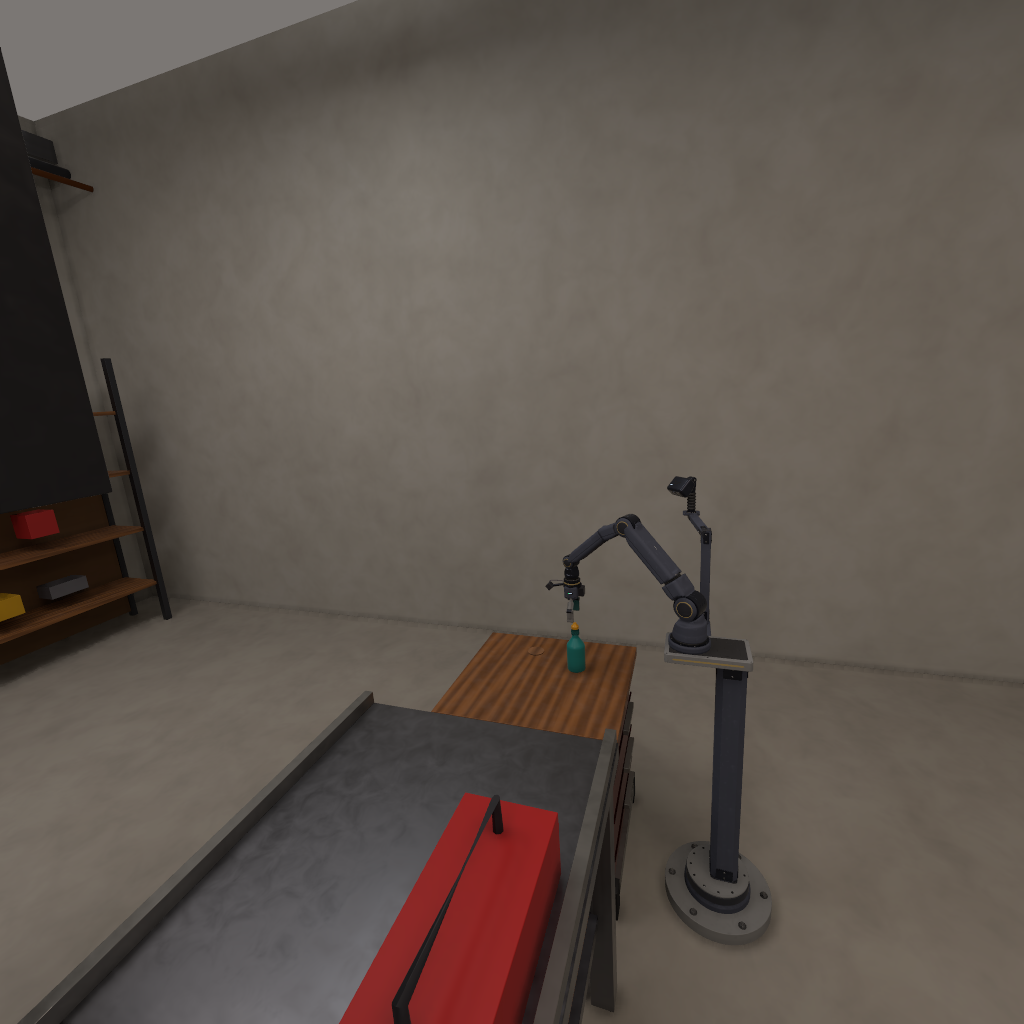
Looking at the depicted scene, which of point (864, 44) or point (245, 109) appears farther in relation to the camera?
point (245, 109)

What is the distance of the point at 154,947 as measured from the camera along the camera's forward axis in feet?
3.082

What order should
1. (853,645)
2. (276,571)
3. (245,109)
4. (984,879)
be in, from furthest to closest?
(276,571) → (245,109) → (853,645) → (984,879)

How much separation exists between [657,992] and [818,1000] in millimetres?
473

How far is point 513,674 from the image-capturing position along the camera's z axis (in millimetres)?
2020

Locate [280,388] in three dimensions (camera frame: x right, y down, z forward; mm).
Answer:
(-1883, -1005, 4127)

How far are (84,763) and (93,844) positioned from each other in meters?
0.729

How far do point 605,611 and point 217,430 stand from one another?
3.647 meters

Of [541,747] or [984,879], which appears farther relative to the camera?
[984,879]

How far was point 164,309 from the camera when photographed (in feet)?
14.167

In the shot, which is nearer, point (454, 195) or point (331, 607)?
point (454, 195)

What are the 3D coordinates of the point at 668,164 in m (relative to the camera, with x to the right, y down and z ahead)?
(0.891, -1.978, 2.888)

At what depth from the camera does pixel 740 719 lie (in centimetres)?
162.7

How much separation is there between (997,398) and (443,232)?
3347 mm

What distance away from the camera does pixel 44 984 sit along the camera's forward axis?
1.706 metres

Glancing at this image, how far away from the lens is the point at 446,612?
4.130m

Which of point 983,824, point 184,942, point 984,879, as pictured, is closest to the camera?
point 184,942

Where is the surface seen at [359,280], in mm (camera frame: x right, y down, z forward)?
(-1104, -1676, 3674)

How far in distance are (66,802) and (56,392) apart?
2965mm

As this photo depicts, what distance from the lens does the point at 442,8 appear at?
120.89 inches

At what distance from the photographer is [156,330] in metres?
4.402

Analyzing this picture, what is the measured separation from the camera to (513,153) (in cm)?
313.7

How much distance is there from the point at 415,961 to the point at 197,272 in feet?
16.126
